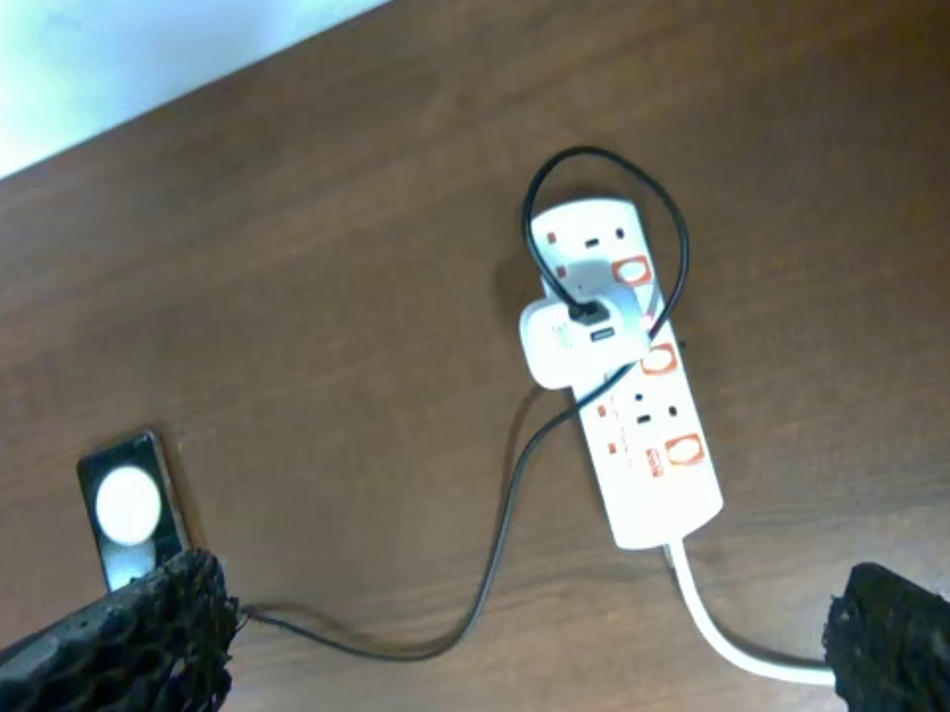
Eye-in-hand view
**Question:** Quick sanity check: is the socket closer than 70 cm to the end effector tips?
a) No
b) Yes
**Answer:** b)

